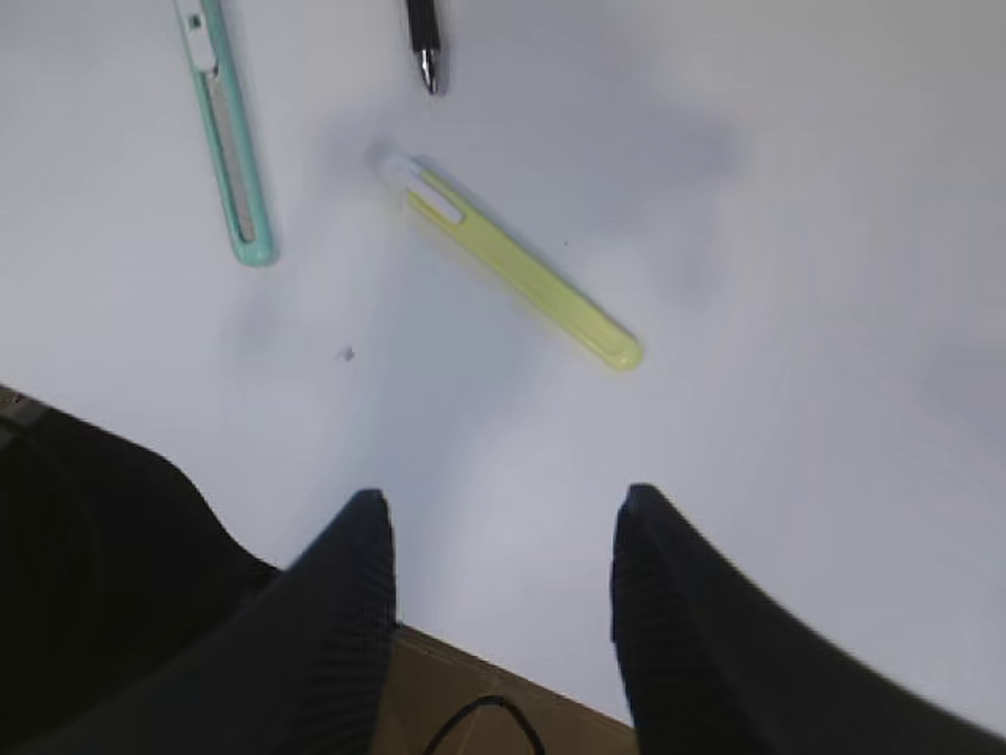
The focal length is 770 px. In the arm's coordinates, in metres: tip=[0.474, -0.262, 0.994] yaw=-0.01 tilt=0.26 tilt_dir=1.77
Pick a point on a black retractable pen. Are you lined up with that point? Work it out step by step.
Black retractable pen: pixel (425, 30)
Where the gripper would land: (516, 326)
Offset right in the image ≈ -0.036 m
Offset up in the image ≈ 0.117 m
Image right, in the arm's axes = (cos(yaw), sin(yaw)) = (cos(-0.01), sin(-0.01)) = (1.000, -0.010)
Image up, in the arm's axes = (-sin(yaw), cos(yaw)) = (0.010, 1.000)
Move = offset right · image right + offset up · image up = -0.036 · (1.000, -0.010) + 0.117 · (0.010, 1.000) = (-0.035, 0.117) m
Goal = tip + move = (0.474, -0.262) + (-0.035, 0.117) = (0.439, -0.145) m
Distance to move = √((-0.035)² + 0.117²) = 0.122 m
Lined up (within 0.02 m)? 0.122 ≥ 0.02, so no
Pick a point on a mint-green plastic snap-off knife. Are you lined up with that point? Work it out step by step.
Mint-green plastic snap-off knife: pixel (211, 71)
Where the gripper would land: (516, 326)
Offset right in the image ≈ -0.120 m
Offset up in the image ≈ 0.101 m
Image right, in the arm's axes = (cos(yaw), sin(yaw)) = (cos(-0.01), sin(-0.01)) = (1.000, -0.010)
Image up, in the arm's axes = (-sin(yaw), cos(yaw)) = (0.010, 1.000)
Move = offset right · image right + offset up · image up = -0.120 · (1.000, -0.010) + 0.101 · (0.010, 1.000) = (-0.119, 0.102) m
Goal = tip + move = (0.474, -0.262) + (-0.119, 0.102) = (0.355, -0.160) m
Distance to move = √((-0.119)² + 0.102²) = 0.157 m
Lined up (within 0.02 m)? 0.157 ≥ 0.02, so no
